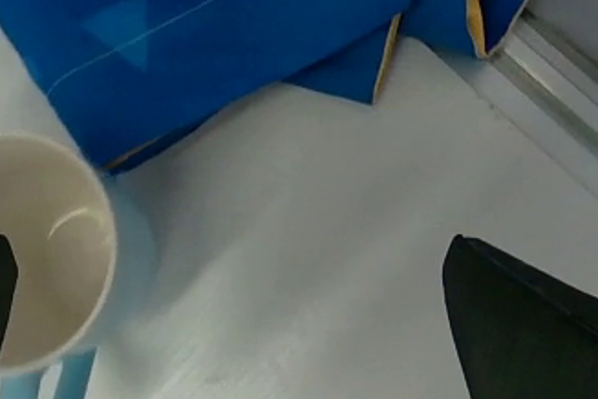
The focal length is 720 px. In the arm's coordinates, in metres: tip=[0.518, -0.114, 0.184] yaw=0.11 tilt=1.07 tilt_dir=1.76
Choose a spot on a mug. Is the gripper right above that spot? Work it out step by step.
Mug: pixel (77, 235)
Going straight down, the gripper lands at: (291, 278)
Error right in the picture ≈ -0.094 m
Error up in the picture ≈ 0.018 m
Picture right, in the arm's axes = (cos(yaw), sin(yaw)) = (cos(0.11), sin(0.11)) = (0.994, 0.110)
Picture up, in the arm's axes = (-sin(yaw), cos(yaw)) = (-0.110, 0.994)
Move = error right × picture right + error up × picture up = -0.094 × (0.994, 0.110) + 0.018 × (-0.110, 0.994) = (-0.095, 0.008) m
New position = tip + move = (0.518, -0.114) + (-0.095, 0.008) = (0.423, -0.106) m
Distance to move = √((-0.095)² + 0.008²) = 0.095 m
Lined up (within 0.02 m)? 0.095 ≥ 0.02, so no
